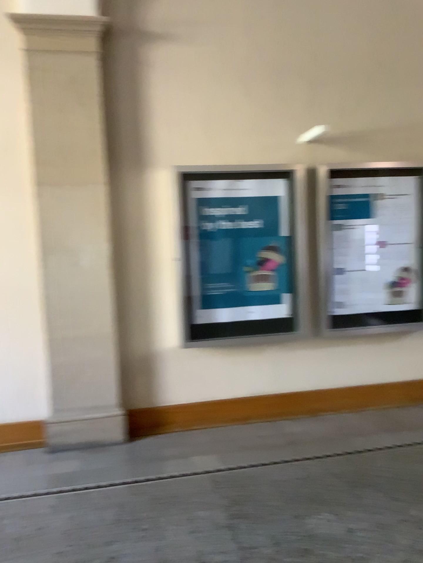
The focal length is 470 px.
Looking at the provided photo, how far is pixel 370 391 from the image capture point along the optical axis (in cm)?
438

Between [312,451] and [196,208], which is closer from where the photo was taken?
[312,451]

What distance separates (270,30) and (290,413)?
3.31 metres

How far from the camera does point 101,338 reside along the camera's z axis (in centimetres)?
376

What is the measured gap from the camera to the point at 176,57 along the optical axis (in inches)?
150

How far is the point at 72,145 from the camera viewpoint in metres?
3.59

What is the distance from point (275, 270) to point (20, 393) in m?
2.32

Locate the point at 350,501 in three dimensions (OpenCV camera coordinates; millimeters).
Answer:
(835, 1354, 2820)

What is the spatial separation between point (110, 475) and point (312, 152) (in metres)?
3.06

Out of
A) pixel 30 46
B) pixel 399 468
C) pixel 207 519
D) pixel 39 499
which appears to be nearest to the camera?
pixel 207 519

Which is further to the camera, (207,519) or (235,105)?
(235,105)

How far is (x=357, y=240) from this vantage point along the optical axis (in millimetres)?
4191

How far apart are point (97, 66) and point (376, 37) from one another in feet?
8.05

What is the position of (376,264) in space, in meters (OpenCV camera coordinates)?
(1.49, -0.10, 4.23)

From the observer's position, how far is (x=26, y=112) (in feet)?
11.5

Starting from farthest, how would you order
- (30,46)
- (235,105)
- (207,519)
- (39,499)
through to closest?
(235,105), (30,46), (39,499), (207,519)

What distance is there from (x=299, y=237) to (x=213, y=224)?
2.60ft

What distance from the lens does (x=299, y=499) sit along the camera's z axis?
2.87 meters

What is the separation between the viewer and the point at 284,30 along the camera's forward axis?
3.99 metres

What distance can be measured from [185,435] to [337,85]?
128 inches

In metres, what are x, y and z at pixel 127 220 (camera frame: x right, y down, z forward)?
(-0.67, -0.45, 3.84)

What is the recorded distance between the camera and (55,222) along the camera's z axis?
3.60 meters
